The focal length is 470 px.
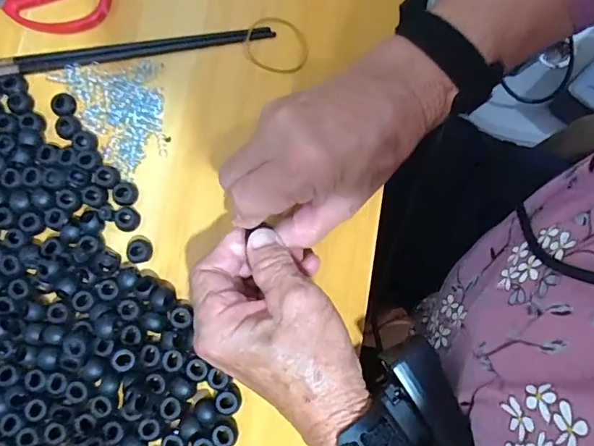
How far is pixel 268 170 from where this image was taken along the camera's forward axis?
0.835 ft

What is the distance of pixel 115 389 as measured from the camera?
31.2 centimetres

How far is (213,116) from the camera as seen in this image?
359 millimetres

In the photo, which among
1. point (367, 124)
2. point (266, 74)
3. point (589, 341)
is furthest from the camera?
point (266, 74)

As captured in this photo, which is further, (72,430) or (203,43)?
(203,43)

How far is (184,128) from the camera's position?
0.357m

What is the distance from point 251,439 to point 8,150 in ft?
0.937

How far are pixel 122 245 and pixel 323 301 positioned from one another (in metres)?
0.167

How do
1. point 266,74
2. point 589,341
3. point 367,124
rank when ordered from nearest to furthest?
point 589,341
point 367,124
point 266,74

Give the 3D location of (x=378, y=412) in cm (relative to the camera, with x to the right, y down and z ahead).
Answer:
(4.3, 10.0, 24.9)

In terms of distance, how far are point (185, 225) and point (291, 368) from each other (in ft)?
0.477

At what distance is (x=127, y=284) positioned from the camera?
1.062 feet

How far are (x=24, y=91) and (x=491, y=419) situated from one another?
39.0cm

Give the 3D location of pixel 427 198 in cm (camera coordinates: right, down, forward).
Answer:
(12.8, -2.4, 46.0)

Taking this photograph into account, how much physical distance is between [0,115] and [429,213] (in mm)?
377

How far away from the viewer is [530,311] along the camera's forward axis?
0.806 feet

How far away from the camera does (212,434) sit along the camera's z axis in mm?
306

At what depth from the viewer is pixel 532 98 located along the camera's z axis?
55.1 centimetres

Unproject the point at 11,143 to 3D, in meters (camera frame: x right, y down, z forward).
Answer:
(-0.211, -0.058, 0.350)

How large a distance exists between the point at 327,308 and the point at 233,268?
68 millimetres

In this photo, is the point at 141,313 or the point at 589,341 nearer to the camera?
the point at 589,341

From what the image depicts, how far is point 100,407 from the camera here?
31.4cm

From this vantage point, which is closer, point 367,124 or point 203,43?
point 367,124
